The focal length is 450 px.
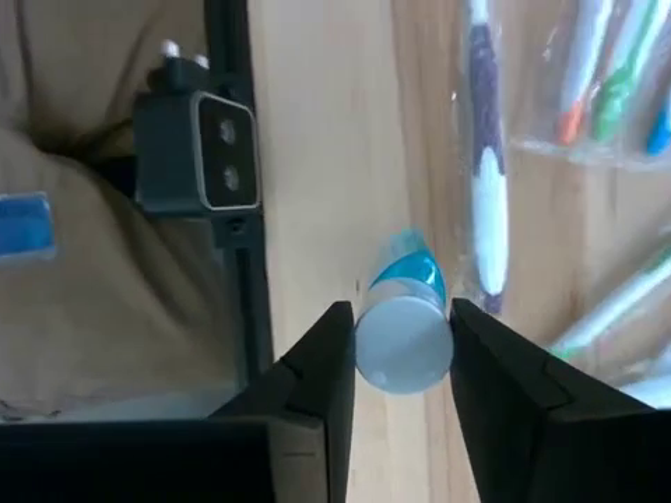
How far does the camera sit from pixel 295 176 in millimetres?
211

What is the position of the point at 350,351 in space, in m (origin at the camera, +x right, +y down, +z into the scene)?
(0.003, 0.019, 0.088)

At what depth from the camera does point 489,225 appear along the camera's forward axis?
7.40 inches

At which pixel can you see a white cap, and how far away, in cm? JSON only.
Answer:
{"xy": [406, 333], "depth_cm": 10.1}

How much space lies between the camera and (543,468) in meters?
0.060

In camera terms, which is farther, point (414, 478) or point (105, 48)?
point (105, 48)

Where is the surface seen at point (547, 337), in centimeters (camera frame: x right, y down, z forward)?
(9.3, 3.8, 19.5)

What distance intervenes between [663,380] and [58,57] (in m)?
0.519

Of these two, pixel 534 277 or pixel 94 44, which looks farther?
pixel 94 44

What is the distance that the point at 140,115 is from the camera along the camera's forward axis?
16.0 centimetres

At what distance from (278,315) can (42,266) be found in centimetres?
33.6

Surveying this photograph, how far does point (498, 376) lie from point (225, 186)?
0.425ft

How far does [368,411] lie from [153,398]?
0.334m

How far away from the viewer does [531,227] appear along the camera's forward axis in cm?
18.9

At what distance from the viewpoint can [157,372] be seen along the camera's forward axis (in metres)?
0.472

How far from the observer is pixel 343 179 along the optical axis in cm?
20.6

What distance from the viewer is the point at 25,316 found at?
0.450 meters
